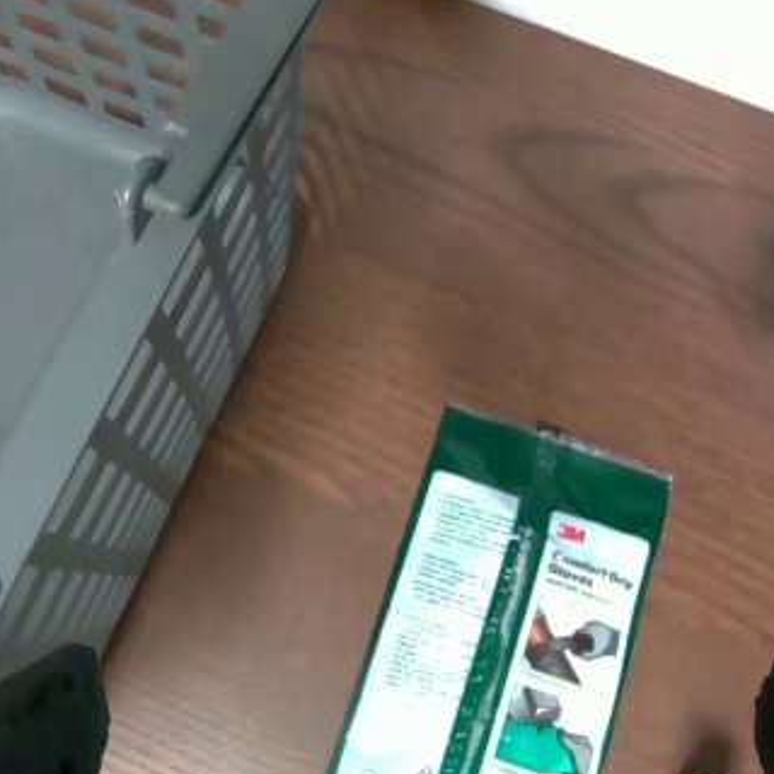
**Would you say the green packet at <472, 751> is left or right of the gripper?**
right

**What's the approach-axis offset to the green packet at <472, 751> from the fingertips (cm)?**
21.4

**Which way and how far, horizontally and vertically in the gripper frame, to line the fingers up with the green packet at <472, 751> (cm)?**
right 2.4, then down 26.1

